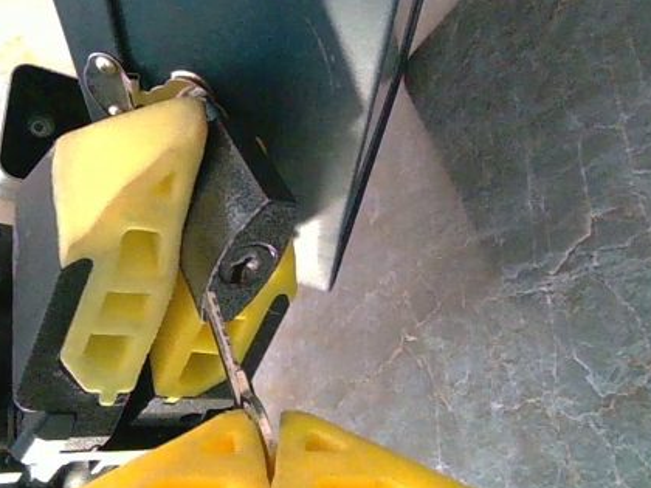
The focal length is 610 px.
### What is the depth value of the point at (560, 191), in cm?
16.3 centimetres

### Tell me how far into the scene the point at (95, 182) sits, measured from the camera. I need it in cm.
11.6 centimetres

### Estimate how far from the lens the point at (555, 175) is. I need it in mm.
165 millimetres

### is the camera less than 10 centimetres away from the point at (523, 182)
no

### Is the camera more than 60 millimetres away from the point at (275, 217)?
yes

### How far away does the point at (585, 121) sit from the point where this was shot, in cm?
15.7 centimetres

